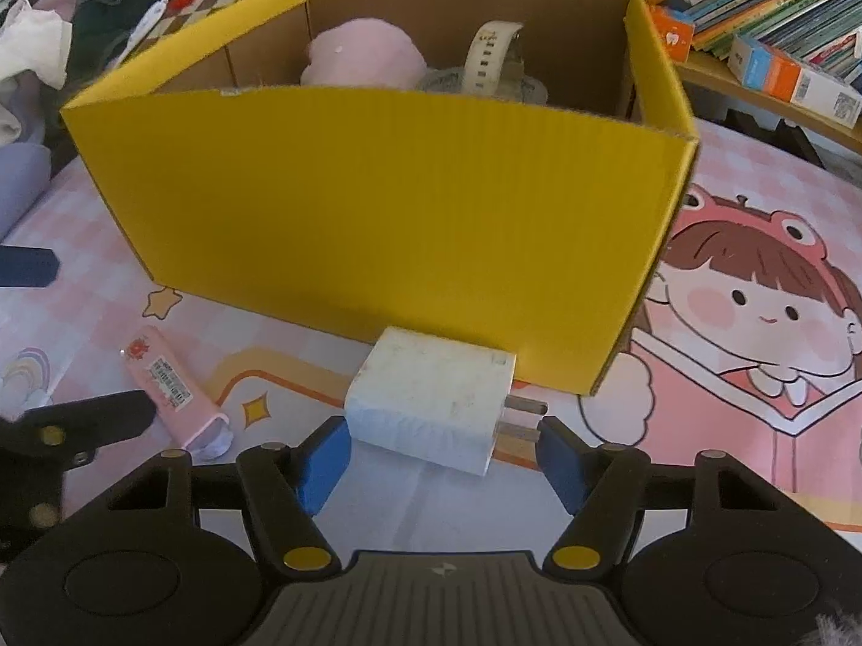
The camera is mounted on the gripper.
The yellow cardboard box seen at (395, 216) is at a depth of 132 mm.
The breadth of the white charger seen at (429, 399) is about 49 mm.
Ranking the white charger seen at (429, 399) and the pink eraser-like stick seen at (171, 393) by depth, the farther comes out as the pink eraser-like stick.
